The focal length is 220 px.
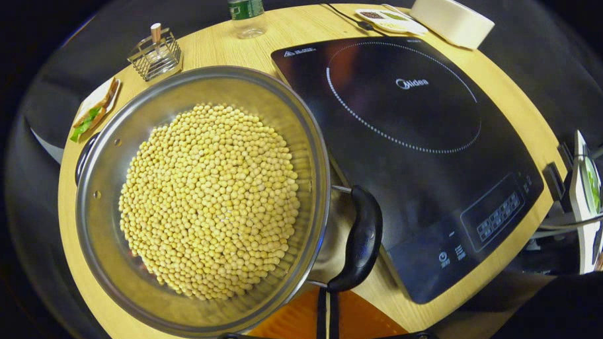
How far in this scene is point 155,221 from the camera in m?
0.18

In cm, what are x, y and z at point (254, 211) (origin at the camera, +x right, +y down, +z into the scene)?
(-4.4, 4.4, 18.9)

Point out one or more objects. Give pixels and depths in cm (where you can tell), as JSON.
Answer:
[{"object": "black side handle", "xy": [363, 238], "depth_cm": 12.0}, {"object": "wooden table", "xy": [296, 26]}, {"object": "induction cooktop", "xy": [402, 145], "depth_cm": 16.5}, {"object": "pot", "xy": [210, 201], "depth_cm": 19.4}]

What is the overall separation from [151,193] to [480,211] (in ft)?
1.11

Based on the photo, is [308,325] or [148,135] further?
[148,135]

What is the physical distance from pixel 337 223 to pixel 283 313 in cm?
11.6

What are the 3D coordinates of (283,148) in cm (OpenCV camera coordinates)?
(-1.8, -2.4, 21.1)

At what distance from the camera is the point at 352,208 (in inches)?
7.62

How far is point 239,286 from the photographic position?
15.8 cm

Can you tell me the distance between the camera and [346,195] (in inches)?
7.79

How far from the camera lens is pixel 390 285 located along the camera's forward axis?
0.532 ft

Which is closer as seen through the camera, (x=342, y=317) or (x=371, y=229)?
(x=342, y=317)

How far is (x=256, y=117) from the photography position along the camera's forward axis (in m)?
0.23

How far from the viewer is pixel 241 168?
8.14 inches

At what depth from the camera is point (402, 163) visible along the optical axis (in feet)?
0.52

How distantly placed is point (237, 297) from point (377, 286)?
0.13 m

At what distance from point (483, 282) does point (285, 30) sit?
582 millimetres

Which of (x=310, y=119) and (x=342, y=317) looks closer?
(x=342, y=317)
